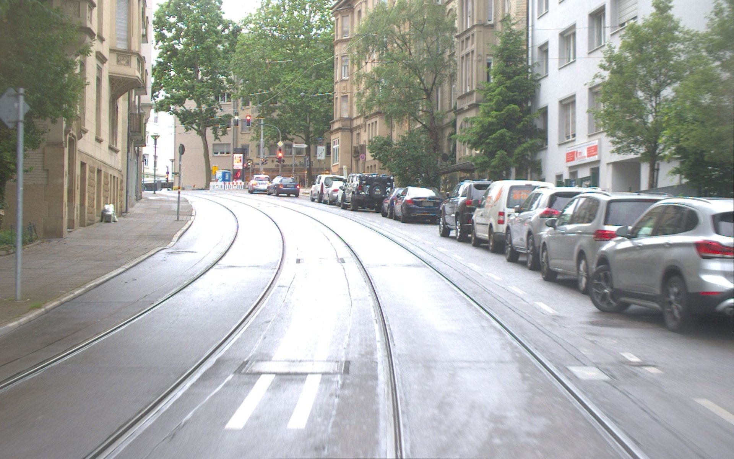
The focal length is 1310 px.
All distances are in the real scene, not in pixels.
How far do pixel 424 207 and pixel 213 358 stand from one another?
1517 inches

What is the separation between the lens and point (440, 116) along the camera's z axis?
7394cm

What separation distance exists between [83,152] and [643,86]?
673 inches

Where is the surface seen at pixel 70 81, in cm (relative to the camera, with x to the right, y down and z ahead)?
(-755, -366, 3370)

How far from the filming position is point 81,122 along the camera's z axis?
39043 millimetres

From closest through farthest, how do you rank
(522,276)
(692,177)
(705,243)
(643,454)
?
(643,454), (705,243), (522,276), (692,177)

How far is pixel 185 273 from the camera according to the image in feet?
80.5

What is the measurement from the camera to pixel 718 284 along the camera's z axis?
14.6 m

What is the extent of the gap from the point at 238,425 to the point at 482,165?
2312 inches

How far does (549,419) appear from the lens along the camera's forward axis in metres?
9.13

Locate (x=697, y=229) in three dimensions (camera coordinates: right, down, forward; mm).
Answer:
(3920, 57, 15422)

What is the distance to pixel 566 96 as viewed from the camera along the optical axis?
186 feet

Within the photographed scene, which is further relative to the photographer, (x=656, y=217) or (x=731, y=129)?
(x=731, y=129)

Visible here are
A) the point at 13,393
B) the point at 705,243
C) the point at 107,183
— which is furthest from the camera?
the point at 107,183

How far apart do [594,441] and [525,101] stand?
52126 millimetres

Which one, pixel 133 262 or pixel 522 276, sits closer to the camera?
pixel 522 276

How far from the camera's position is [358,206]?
68.9 m

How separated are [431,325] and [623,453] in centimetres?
790

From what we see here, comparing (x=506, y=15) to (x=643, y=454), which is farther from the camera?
(x=506, y=15)

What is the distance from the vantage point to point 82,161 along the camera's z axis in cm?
4049

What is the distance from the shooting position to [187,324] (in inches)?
620

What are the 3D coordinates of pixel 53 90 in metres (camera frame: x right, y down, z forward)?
(-7.88, -3.39, 33.23)

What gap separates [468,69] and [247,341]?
62.8 meters
